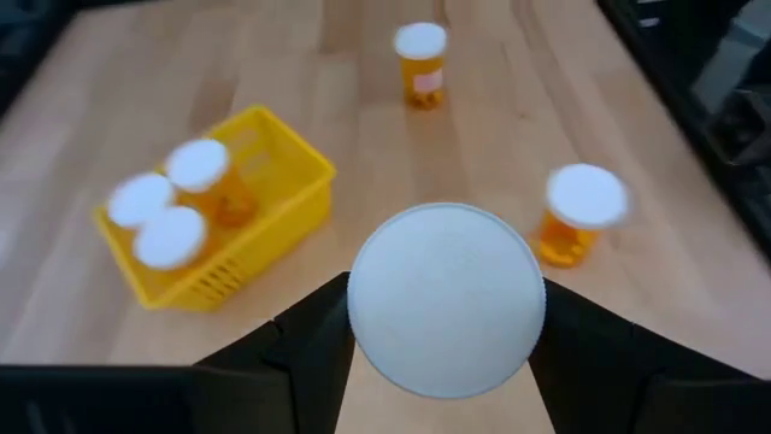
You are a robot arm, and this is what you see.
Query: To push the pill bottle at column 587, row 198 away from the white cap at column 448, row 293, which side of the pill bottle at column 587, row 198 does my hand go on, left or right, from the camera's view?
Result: left
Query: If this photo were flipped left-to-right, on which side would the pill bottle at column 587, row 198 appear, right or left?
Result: left
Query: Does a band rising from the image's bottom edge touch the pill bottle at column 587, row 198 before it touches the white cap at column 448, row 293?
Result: no
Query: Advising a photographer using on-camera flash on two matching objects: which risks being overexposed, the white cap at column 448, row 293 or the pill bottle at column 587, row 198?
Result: the white cap
